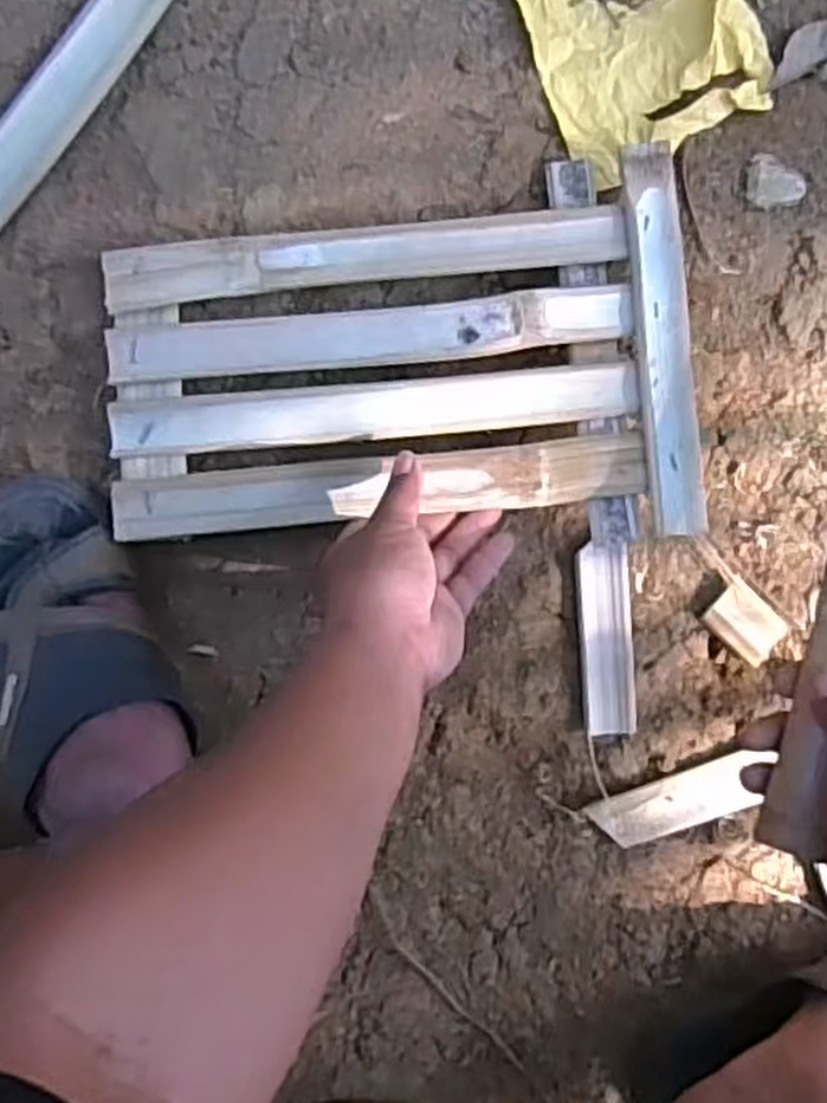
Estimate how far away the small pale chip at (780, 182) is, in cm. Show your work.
Endpoints: (744, 182), (807, 182)
Real span ≈ 4.2 cm
Span in pixels = 807 − 744 = 63 px
Focal length ≈ 930 px
Depth = focal length × real span / span in pixels = 930 × 4.2 / 63 = 62.0 cm
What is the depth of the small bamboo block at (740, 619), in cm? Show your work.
Endpoints: (716, 597), (776, 651)
Real span ≈ 5.3 cm
Span in pixels = √((776 − 716)² + (651 − 597)²) = 81 px
Depth = focal length × real span / span in pixels = 930 × 5.3 / 81 = 60.9 cm
